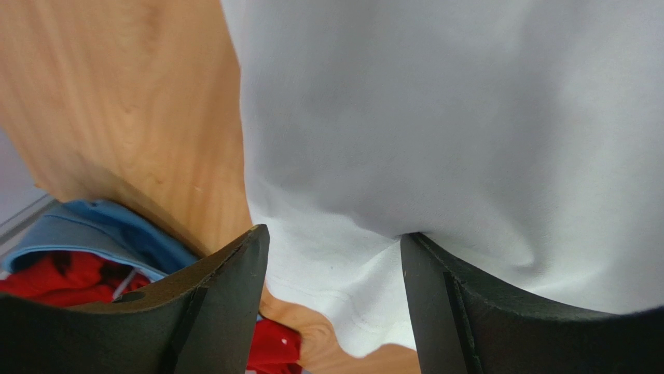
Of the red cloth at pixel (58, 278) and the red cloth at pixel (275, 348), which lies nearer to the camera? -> the red cloth at pixel (58, 278)
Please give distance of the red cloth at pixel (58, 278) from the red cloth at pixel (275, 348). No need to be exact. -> approx. 186 mm
